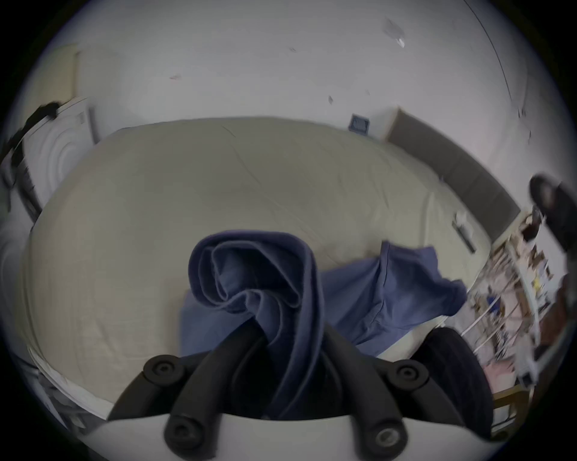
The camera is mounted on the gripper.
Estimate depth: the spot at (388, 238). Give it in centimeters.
about 33.5 cm
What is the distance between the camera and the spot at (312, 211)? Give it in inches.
about 13.3 in
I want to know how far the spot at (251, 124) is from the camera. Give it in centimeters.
about 70.5 cm
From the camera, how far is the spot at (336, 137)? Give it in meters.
about 0.792 m
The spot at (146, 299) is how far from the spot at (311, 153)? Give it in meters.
about 0.589 m
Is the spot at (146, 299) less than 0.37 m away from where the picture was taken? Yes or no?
yes
